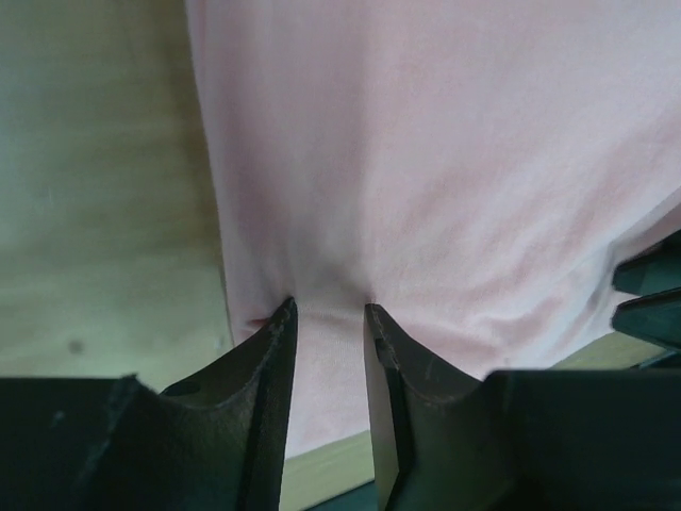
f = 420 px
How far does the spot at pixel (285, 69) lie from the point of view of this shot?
The spot at pixel (285, 69) has a depth from the camera of 0.103 metres.
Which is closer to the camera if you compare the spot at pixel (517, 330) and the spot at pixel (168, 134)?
Looking at the spot at pixel (517, 330) and the spot at pixel (168, 134), the camera sits closer to the spot at pixel (168, 134).
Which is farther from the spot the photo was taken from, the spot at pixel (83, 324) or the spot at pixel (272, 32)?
Depth comparison of the spot at pixel (83, 324) and the spot at pixel (272, 32): the farther is the spot at pixel (83, 324).
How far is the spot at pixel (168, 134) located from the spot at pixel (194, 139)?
A straight line from the spot at pixel (168, 134) to the spot at pixel (194, 139) would be 0.006 metres long.
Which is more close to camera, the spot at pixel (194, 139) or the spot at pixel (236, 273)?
In the depth comparison of the spot at pixel (194, 139) and the spot at pixel (236, 273), the closer one is the spot at pixel (194, 139).
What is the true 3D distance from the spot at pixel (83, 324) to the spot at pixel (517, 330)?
As the crow flies, the spot at pixel (83, 324) to the spot at pixel (517, 330) is 0.194 metres.
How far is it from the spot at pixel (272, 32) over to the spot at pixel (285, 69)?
distance from the spot at pixel (272, 32) to the spot at pixel (285, 69) is roughly 0.009 metres
